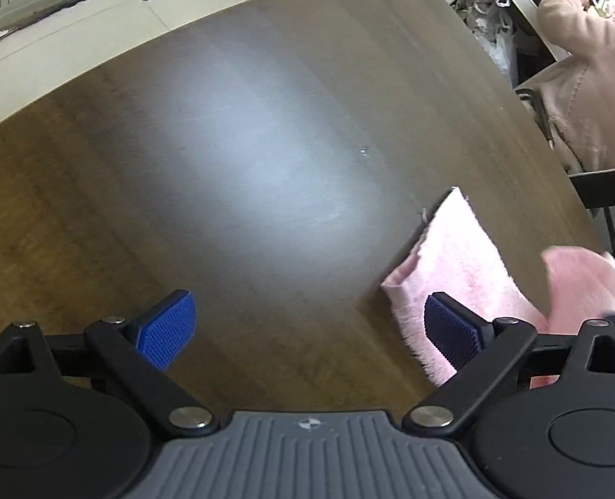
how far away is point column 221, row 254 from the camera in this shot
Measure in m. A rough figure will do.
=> 0.19 m.
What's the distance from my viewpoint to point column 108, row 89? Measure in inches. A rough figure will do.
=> 7 in.
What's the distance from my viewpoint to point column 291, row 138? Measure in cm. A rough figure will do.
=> 23 cm.
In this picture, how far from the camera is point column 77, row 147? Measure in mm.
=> 159 mm.
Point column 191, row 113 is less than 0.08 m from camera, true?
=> No.
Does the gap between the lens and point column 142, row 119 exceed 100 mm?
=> Yes.
